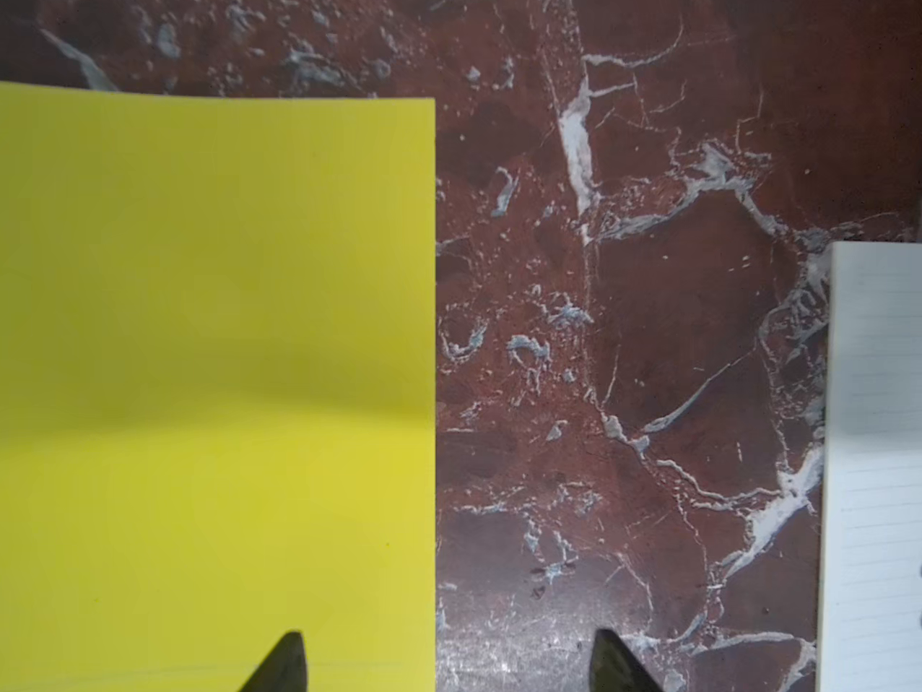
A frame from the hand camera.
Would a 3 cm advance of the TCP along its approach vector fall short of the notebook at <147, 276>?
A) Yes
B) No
A
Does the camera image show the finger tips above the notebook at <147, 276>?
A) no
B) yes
A
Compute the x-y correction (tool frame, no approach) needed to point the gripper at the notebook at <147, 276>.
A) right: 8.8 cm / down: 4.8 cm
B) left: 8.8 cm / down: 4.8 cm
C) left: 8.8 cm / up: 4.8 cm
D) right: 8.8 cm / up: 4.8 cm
C
